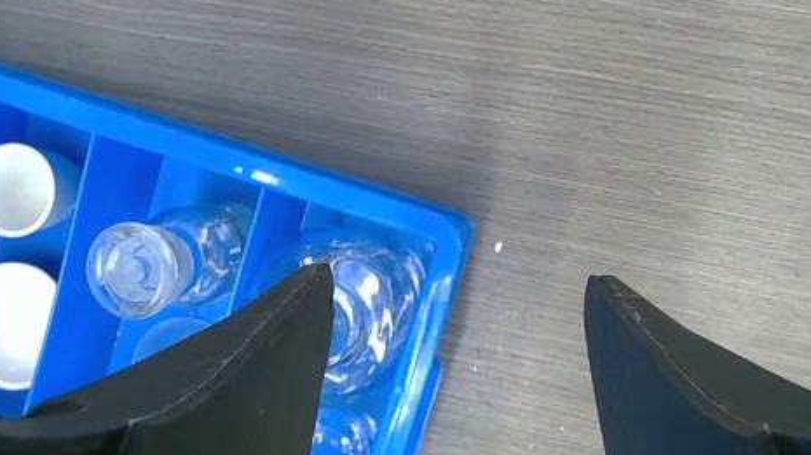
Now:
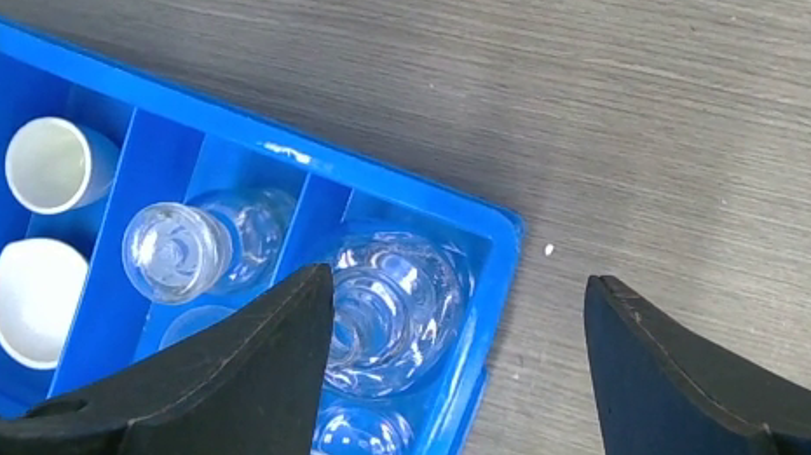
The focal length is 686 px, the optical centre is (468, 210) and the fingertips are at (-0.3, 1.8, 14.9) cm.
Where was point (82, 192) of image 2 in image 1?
[47, 215]
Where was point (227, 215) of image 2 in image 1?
[188, 231]
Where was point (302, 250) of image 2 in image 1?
[261, 260]
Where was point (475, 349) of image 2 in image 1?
[426, 344]
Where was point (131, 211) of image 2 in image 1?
[94, 232]
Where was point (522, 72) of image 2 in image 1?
[464, 80]
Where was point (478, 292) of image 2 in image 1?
[429, 291]
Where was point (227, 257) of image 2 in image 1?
[189, 271]
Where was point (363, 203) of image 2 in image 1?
[319, 213]
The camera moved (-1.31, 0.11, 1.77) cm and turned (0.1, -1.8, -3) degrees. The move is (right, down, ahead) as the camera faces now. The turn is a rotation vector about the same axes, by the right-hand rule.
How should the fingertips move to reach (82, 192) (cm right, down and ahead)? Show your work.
Match in image 1: (47, 215)
Lens distortion: small
With the camera's turn undone = (47, 215) rotated by (-0.1, 1.8, 3) degrees = (76, 195)
Shift in x = 76 - 82 = -6 px, too small to triangulate
Depth ~ 31.5 cm
Right of the camera ~ -17.9 cm
Down from the camera ~ -0.8 cm
Offset = (right, down, depth) - fingertips = (-17.9, -0.8, 31.5) - (-0.3, 1.8, 14.9) = (-17.6, -2.6, 16.6) cm
Would the fingertips close on that exact spot? no
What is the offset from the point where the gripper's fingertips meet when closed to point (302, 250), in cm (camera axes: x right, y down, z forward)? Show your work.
Match in image 1: (261, 260)
Lens distortion: small
With the camera's turn undone = (261, 260) rotated by (-0.1, 1.8, 3) degrees = (282, 251)
Shift in x = 282 - 302 = -20 px
Pixels from centre = 282 - 468 = -186 px
Depth = (focal length * move right - pixels from centre * move ahead) / shift = (686 * (-1.31) - (-186) * 1.77) / (-20) = (-898.66 - (-329.22)) / (-20) = -569.44 / (-20) = 28.5 cm
Right of the camera = (x - centre x) * depth / focal length = (302 - 468) * 28.5 / 686 = -6.9 cm
Down from the camera = (y - centre y) * depth / focal length = (250 - 210) * 28.5 / 686 = 1.7 cm
Offset = (right, down, depth) - fingertips = (-6.9, 1.7, 28.5) - (-0.3, 1.8, 14.9) = (-6.6, -0.1, 13.6) cm
Would the fingertips close on that exact spot? no
